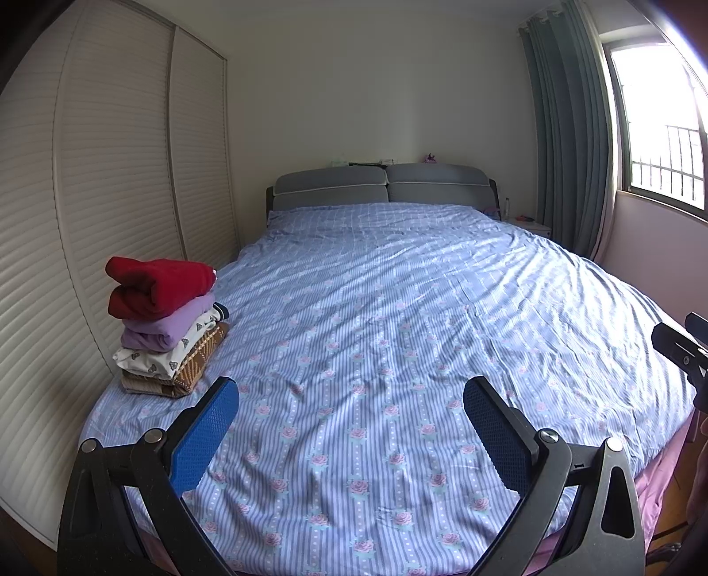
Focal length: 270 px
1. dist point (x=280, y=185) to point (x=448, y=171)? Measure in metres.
1.36 m
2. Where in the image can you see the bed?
(x=398, y=319)
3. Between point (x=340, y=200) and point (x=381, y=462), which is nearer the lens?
Point (x=381, y=462)
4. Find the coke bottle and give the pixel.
No coke bottle in view
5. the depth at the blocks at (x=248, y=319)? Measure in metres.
Not found
